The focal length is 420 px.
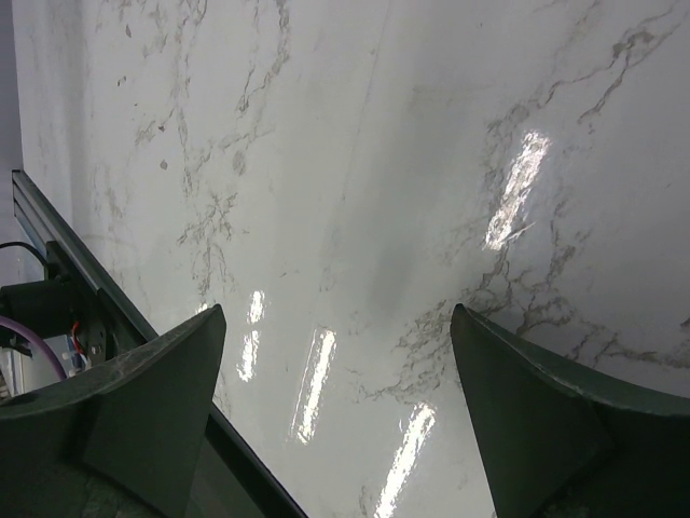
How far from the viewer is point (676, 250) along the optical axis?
4.23 inches

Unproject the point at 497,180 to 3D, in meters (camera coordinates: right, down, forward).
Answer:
(0.050, -0.026, 0.137)

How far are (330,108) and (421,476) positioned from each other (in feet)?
0.527

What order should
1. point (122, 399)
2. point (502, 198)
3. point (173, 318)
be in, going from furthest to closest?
point (173, 318) > point (502, 198) > point (122, 399)

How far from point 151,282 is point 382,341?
23.3cm

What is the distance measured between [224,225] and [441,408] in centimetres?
16.0

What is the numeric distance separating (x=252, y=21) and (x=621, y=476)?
22.7 centimetres

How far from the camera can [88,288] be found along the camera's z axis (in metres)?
0.439

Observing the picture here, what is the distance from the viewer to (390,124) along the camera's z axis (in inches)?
6.35

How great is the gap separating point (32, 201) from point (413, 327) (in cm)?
62.2

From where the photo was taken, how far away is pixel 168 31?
0.265 m

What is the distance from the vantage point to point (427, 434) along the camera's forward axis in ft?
0.558

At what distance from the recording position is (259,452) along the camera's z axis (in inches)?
10.28

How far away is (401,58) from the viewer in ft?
0.506

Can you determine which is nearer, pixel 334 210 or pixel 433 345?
pixel 433 345

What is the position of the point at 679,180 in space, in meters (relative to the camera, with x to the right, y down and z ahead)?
(0.085, -0.020, 0.105)

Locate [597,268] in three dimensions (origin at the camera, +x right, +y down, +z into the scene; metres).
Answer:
(0.073, 0.002, 0.120)

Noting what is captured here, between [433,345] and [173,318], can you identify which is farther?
[173,318]

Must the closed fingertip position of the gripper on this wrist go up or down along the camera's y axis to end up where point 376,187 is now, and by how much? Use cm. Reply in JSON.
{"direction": "up", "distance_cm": 5.0}

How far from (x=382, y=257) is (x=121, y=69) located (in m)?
0.278

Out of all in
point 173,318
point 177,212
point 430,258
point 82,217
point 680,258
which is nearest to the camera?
point 680,258

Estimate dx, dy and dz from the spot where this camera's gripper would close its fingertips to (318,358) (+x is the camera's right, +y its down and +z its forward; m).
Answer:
(-0.010, 0.028, 0.061)

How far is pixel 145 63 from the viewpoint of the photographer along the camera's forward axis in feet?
0.960

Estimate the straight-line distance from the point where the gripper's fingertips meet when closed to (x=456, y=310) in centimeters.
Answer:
4.3

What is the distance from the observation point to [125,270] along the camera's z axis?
0.373 m

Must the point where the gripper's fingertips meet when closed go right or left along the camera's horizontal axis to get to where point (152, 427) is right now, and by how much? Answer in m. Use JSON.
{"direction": "left", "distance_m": 0.041}

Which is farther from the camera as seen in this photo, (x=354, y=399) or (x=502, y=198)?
(x=354, y=399)
